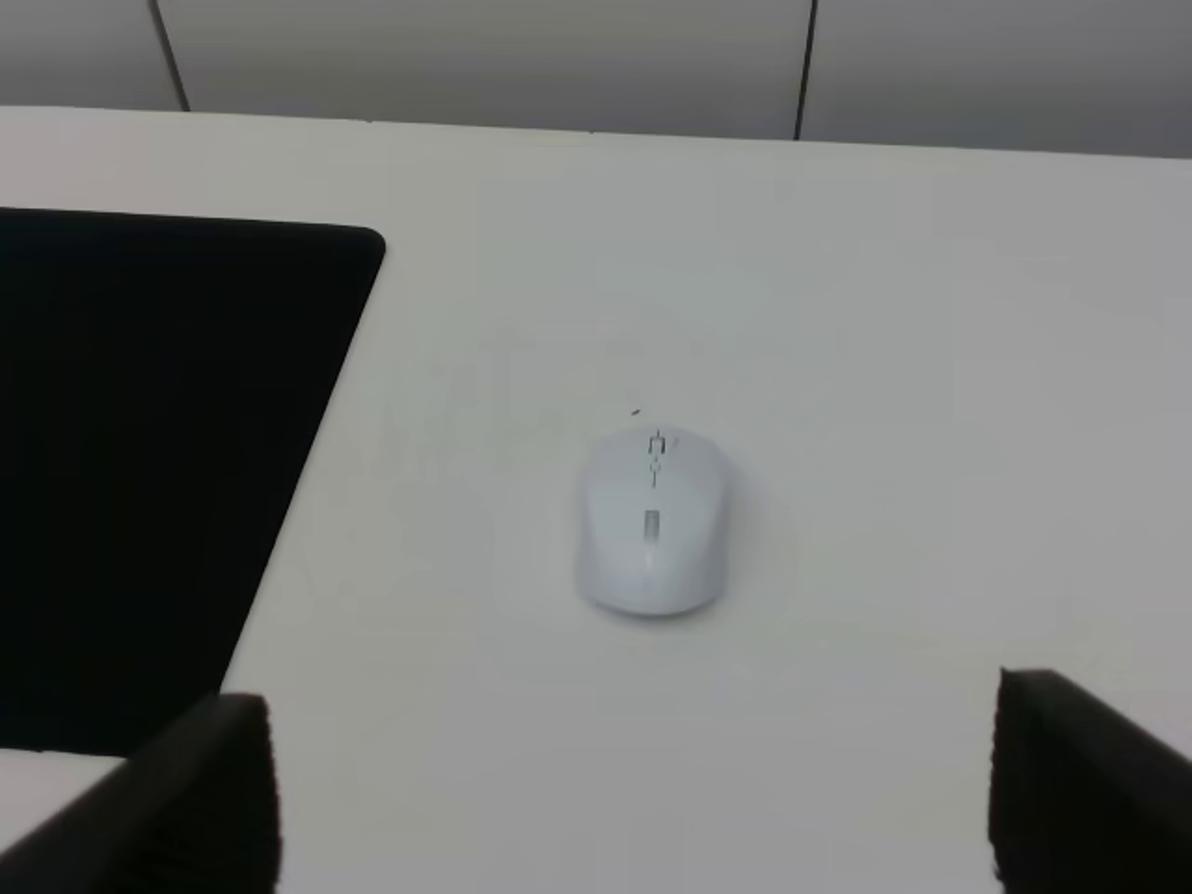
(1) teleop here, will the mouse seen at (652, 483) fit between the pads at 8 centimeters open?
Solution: yes
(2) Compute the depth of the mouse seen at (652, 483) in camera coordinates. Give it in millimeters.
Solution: 456
